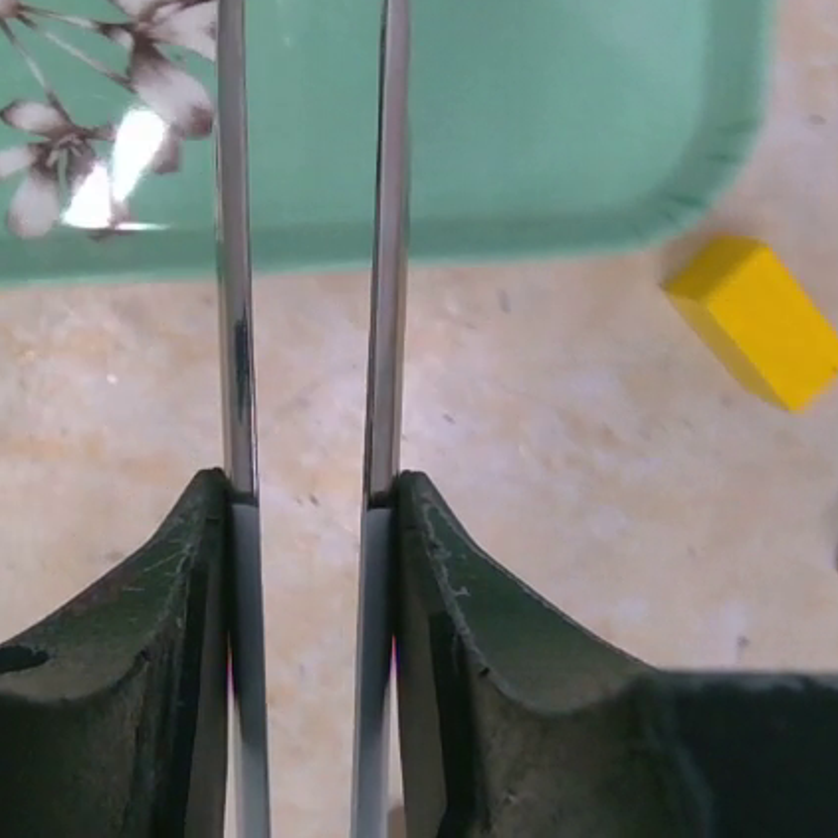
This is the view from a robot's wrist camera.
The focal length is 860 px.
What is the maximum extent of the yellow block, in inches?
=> 2.2 inches.
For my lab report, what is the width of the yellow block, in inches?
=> 1.1 inches.
